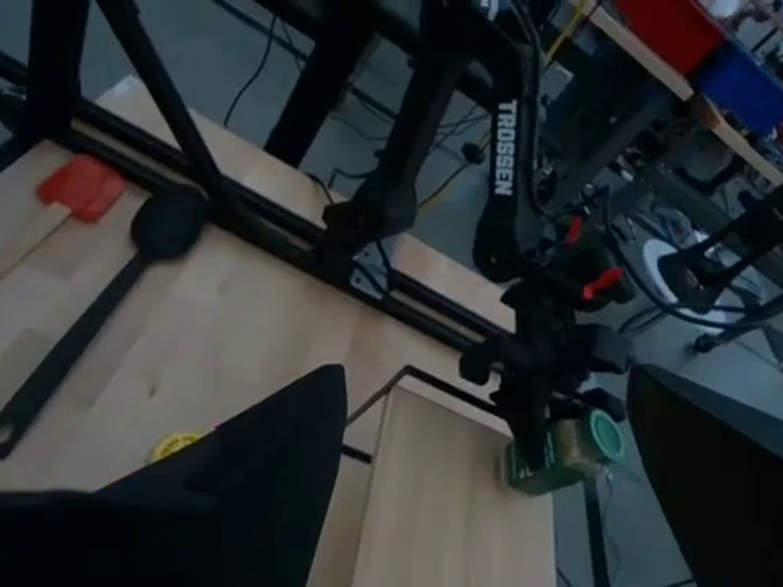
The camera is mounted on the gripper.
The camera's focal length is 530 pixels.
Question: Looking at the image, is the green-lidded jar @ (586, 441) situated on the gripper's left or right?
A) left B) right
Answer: B

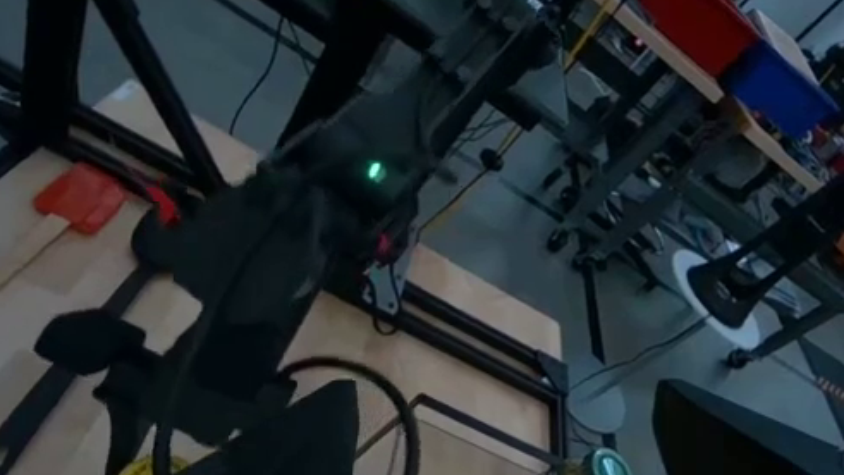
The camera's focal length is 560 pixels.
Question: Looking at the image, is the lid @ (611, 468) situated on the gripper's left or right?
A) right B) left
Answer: A

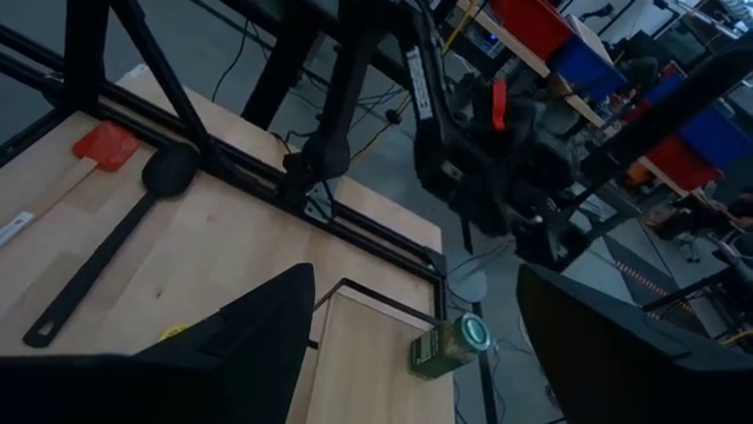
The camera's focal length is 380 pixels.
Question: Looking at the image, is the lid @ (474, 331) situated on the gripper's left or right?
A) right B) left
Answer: A

